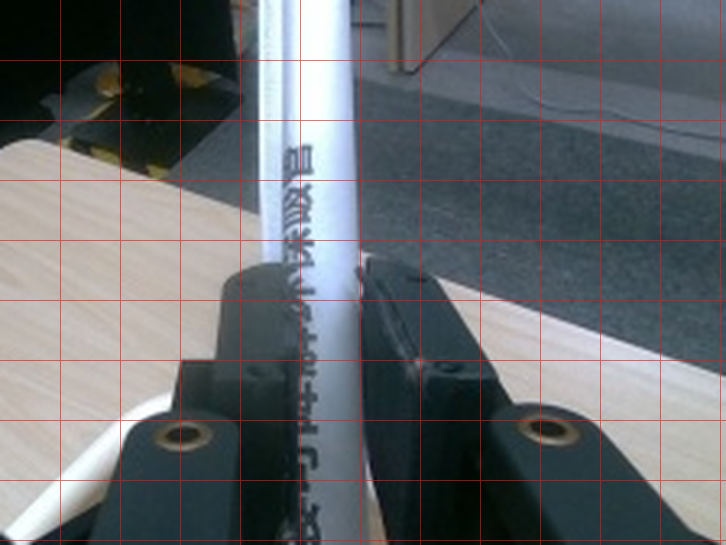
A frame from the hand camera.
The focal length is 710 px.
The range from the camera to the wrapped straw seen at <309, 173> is 107 millimetres.
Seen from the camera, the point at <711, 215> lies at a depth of 1362 millimetres.
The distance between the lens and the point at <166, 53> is 1492 millimetres.
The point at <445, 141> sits 1539 millimetres from the camera.
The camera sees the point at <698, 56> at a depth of 1722 millimetres.
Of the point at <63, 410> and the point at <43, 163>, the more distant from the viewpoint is the point at <43, 163>.
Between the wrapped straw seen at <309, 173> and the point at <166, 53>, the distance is 1520 millimetres.
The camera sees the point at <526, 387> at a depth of 338 millimetres.
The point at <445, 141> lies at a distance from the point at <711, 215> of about 511 millimetres.
